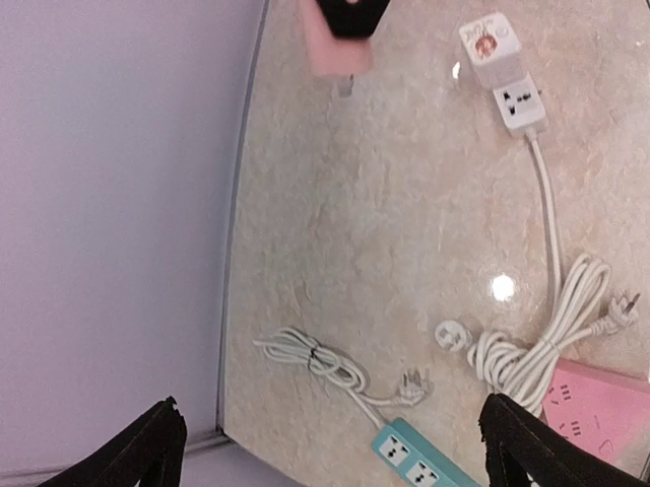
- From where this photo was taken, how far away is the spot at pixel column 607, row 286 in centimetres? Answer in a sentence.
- The depth of the spot at pixel column 607, row 286 is 28.6 cm.
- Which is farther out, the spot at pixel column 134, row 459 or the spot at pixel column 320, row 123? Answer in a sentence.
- Of the spot at pixel column 134, row 459 and the spot at pixel column 320, row 123, the one with the larger depth is the spot at pixel column 320, row 123.
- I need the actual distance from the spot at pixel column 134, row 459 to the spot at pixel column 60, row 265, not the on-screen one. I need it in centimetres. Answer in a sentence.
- distance from the spot at pixel column 134, row 459 to the spot at pixel column 60, row 265 is roughly 54.0 cm
